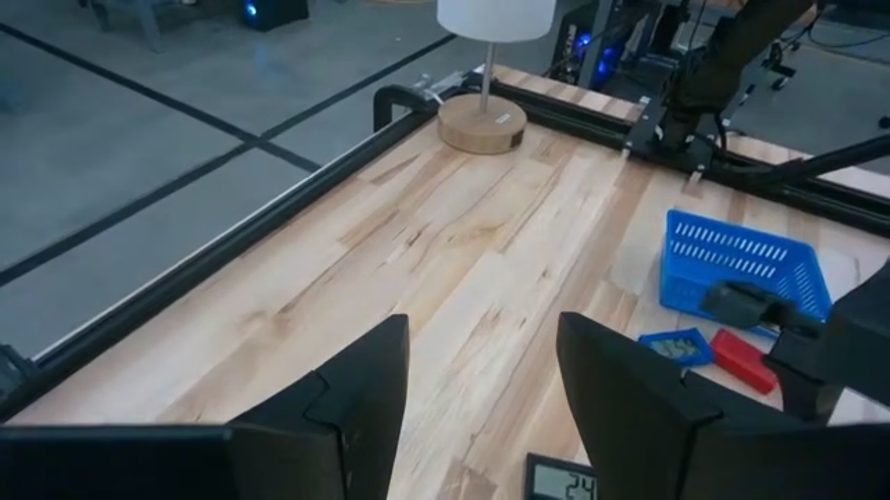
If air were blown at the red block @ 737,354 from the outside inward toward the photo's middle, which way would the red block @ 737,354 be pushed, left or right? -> Left
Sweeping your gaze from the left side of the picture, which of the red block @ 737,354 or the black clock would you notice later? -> The red block
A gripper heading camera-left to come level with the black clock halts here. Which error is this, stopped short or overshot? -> Overshot
